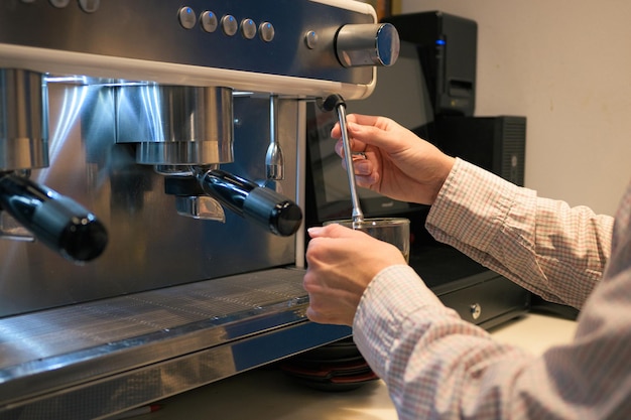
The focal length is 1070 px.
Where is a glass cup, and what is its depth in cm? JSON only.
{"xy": [383, 231], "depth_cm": 113.9}
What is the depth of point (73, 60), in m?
1.033
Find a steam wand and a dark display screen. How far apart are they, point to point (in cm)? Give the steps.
Steam wand: at (348, 153), depth ≈ 121.1 cm
Dark display screen: at (386, 103), depth ≈ 177.1 cm
Gap in the image plane ≈ 13.8 cm
Depth gap = 177.1 - 121.1 = 56.0 cm
Total distance = √(gap in the image plane² + depth gap²) = √(13.8² + 56.0²) = 57.7 cm
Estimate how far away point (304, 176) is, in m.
1.501
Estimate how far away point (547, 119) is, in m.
1.940
